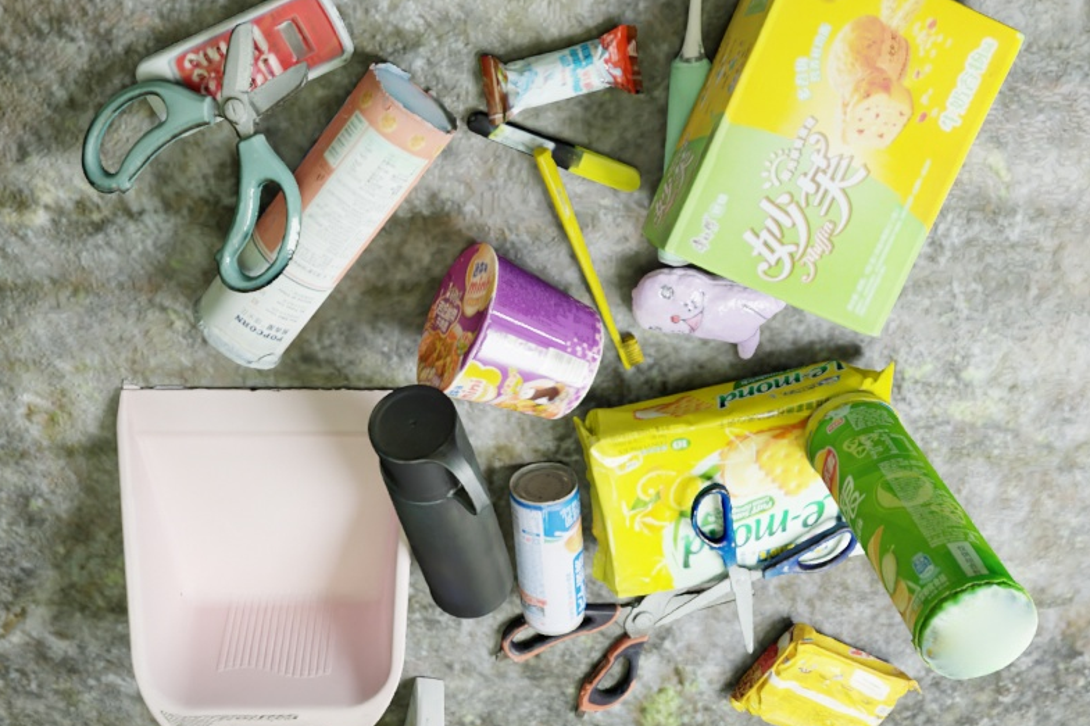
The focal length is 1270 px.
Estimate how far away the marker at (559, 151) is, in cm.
85.4
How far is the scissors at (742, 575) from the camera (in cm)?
95.5
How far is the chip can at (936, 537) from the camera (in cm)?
81.2
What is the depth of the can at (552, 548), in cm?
99.9
